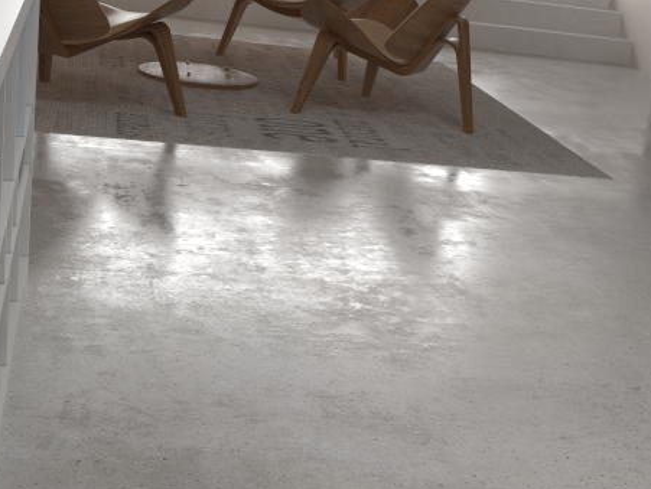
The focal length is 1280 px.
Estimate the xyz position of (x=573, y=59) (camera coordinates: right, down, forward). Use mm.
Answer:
(1815, -1350, 9291)

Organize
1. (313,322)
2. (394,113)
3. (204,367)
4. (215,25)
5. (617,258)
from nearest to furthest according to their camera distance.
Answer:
1. (204,367)
2. (313,322)
3. (617,258)
4. (394,113)
5. (215,25)

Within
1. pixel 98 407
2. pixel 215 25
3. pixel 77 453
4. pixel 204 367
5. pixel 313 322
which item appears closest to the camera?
pixel 77 453

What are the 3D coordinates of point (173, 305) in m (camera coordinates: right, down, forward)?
(-0.38, 0.16, 3.30)

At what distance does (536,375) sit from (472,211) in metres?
1.57

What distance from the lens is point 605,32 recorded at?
965 cm

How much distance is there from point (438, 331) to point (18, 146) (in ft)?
3.81

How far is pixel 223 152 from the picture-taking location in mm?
5031

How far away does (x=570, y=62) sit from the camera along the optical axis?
9108mm

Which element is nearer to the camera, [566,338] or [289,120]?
[566,338]

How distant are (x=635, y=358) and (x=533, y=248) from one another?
0.97 m

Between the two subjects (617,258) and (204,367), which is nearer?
(204,367)

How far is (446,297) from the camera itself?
11.8ft

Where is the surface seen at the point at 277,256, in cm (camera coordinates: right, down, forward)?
(-14, 4, 380)

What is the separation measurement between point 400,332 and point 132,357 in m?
0.72

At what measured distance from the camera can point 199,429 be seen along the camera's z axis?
2.61 meters

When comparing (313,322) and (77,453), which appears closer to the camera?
(77,453)

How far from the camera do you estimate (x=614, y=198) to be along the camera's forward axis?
16.7 feet

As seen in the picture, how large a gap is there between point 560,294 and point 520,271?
0.21m

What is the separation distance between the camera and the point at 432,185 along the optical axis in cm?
492

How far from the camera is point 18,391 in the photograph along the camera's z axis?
2.69 m

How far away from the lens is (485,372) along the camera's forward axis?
3.08 m

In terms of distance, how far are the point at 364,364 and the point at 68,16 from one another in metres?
2.69
